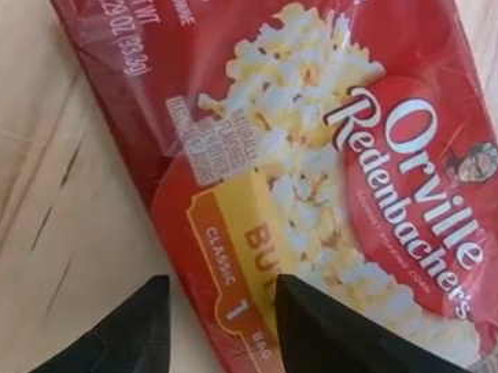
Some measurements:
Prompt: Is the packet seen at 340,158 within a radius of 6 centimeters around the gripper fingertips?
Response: Yes

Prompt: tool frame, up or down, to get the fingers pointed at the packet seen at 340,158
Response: Up

